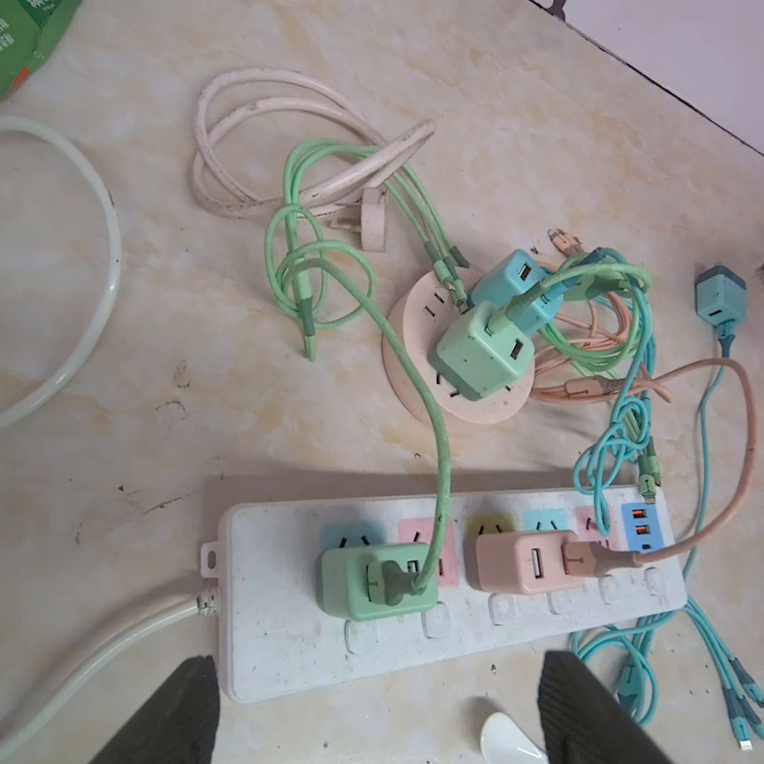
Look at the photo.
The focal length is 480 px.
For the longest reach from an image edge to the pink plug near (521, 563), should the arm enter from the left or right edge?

Left

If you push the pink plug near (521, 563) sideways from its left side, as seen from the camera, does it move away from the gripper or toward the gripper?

Away from the gripper

